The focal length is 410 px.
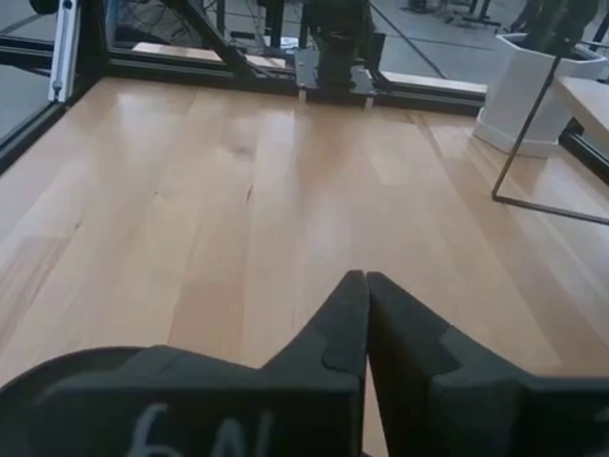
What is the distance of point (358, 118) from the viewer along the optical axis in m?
0.62

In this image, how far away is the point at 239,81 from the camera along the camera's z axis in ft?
2.12

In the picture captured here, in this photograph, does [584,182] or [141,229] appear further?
[584,182]

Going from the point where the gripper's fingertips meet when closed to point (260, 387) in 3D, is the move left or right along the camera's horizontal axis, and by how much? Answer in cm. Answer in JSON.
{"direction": "left", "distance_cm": 2.0}

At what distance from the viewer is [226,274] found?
33.2cm

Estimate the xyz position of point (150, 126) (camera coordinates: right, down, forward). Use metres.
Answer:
(-0.191, -0.127, 0.521)

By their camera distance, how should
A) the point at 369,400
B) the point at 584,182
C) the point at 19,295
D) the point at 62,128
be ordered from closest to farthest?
the point at 369,400 < the point at 19,295 < the point at 62,128 < the point at 584,182

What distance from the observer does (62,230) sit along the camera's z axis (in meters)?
0.35

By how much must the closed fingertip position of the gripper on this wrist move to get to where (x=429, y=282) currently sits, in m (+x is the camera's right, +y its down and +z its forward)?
(0.091, 0.028, 0.241)

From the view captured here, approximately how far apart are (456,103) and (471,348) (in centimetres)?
70.0

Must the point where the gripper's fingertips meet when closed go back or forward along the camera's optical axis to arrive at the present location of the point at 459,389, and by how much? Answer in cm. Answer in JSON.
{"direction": "back", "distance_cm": 5.6}

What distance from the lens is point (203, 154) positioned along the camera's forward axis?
0.48m

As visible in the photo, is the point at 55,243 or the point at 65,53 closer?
the point at 55,243

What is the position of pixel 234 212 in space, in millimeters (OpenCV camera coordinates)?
(-67, -15, 398)

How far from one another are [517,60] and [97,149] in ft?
1.73

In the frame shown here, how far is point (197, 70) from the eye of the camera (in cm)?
64.3

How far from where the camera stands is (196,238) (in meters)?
0.36

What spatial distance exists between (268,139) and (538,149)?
389 mm

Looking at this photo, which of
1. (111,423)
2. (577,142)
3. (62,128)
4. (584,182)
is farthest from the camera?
(577,142)

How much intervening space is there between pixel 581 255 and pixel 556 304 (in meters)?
0.10

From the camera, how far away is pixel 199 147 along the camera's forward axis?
0.49 m

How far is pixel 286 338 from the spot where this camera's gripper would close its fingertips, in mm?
191

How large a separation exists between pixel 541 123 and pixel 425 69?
9.620ft

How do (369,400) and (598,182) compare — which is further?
(598,182)

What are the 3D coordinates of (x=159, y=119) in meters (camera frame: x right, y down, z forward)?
(-0.185, -0.139, 0.537)

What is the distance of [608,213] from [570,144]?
18.7 cm

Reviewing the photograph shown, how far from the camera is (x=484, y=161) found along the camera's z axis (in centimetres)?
55.6
